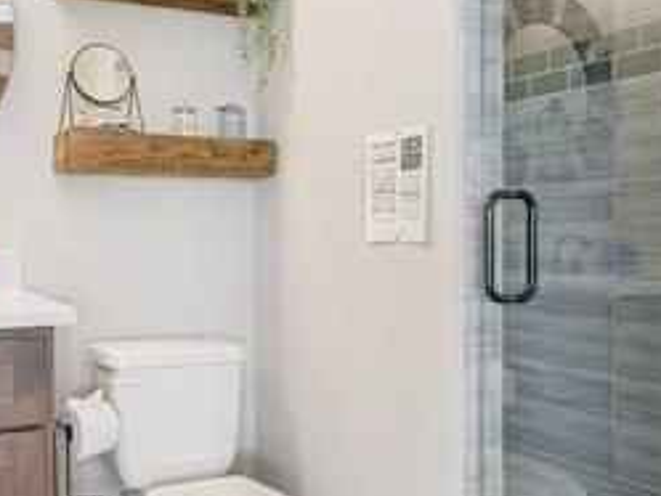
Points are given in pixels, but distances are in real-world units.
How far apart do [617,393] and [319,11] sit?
1248 millimetres

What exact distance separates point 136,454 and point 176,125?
0.99m

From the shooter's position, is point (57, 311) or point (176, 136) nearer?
point (57, 311)

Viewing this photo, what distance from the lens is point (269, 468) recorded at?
2417mm

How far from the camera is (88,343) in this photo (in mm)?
2212

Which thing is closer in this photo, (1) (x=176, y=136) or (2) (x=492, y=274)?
(2) (x=492, y=274)

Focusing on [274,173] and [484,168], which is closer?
[484,168]

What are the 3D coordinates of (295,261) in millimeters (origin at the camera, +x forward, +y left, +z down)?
(2320, 116, 40)

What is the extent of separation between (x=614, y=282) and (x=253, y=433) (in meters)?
1.17

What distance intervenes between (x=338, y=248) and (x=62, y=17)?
1.05 metres

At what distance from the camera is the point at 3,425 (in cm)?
148

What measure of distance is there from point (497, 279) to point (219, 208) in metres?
1.03

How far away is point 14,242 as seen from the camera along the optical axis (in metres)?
2.11

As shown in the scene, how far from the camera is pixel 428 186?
181 cm

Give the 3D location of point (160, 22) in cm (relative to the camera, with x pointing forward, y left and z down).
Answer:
(235, 53, -70)

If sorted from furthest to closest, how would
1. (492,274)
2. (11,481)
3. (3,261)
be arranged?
(3,261) > (492,274) > (11,481)

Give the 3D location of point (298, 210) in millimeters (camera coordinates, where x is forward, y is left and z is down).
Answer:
(2315, 108, -108)

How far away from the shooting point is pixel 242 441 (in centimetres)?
249

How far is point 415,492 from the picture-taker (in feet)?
6.06

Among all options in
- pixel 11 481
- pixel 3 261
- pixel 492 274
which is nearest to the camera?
pixel 11 481

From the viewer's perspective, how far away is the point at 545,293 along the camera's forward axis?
182 centimetres

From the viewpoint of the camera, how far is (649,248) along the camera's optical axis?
1949 mm

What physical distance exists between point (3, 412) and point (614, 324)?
56.0 inches
